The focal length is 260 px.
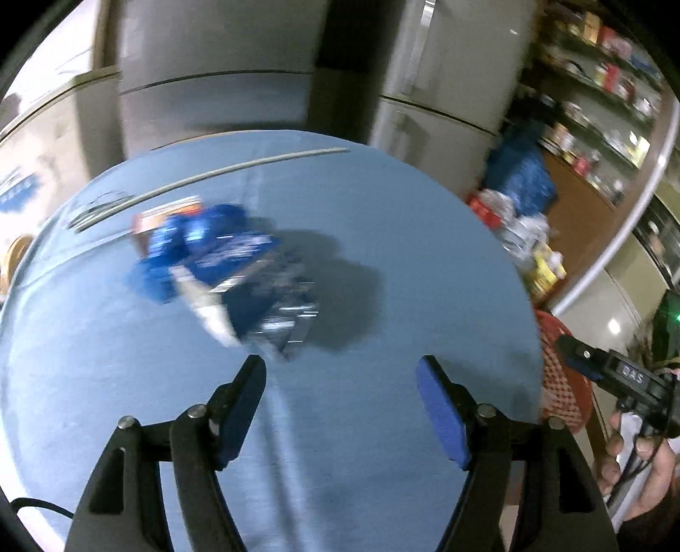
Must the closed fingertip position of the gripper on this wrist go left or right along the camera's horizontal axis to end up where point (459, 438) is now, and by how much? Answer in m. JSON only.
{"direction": "right", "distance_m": 0.037}

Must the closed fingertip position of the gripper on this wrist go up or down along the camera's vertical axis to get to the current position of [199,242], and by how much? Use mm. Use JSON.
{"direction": "up", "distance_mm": 77}

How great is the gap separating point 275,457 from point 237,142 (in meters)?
0.592

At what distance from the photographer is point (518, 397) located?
0.688ft

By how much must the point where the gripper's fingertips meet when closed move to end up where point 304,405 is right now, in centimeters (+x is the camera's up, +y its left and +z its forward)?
(-5.2, 2.6, 5.2)

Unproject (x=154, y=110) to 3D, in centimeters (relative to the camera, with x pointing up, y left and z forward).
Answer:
(49.9, 50.9, 45.1)

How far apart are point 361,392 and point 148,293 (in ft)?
0.735

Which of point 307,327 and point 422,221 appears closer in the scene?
point 307,327

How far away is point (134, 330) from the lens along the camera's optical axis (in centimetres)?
18.6

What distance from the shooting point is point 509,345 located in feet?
0.824

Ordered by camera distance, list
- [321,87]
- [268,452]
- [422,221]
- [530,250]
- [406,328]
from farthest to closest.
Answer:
[321,87]
[530,250]
[422,221]
[406,328]
[268,452]

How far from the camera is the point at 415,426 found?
184 mm

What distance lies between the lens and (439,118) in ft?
2.267

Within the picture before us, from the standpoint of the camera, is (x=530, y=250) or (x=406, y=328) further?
(x=530, y=250)

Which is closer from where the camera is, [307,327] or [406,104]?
[307,327]

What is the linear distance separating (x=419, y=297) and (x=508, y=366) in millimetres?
129

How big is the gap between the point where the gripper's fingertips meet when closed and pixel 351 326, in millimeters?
105

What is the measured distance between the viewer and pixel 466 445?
0.061m

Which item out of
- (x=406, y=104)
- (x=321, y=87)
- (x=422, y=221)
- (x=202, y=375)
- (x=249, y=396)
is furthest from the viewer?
(x=321, y=87)

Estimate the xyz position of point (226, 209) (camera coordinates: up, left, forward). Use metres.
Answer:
(0.077, 0.107, 0.223)

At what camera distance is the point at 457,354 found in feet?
0.769

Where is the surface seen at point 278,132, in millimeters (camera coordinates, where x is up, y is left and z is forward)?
(402, 155, 561)

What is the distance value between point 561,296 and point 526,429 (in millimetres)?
1512

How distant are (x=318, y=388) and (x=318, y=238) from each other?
179 millimetres

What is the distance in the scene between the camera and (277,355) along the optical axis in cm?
20.5

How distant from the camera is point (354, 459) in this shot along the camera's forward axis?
0.161 m

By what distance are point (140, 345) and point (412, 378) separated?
0.803ft
